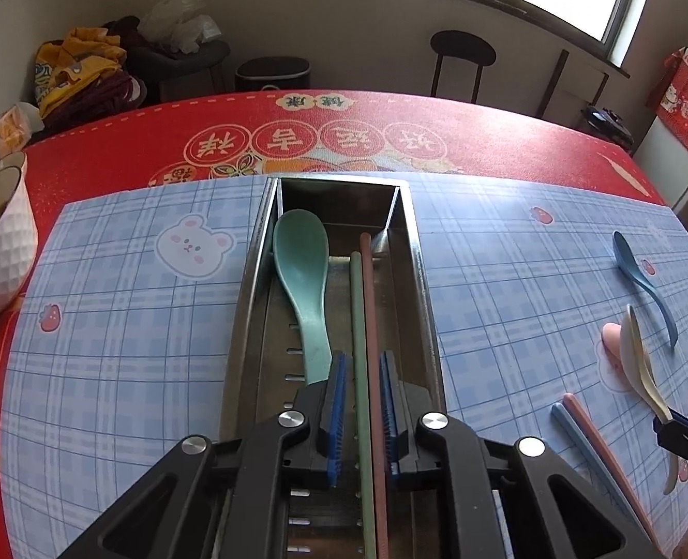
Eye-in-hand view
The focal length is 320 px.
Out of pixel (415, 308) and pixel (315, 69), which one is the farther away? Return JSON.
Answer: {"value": "pixel (315, 69)"}
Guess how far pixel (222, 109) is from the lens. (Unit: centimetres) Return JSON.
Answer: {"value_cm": 34.4}
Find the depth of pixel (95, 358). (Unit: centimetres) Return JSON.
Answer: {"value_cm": 15.7}
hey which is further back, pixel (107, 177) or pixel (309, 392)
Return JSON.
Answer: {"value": "pixel (107, 177)"}
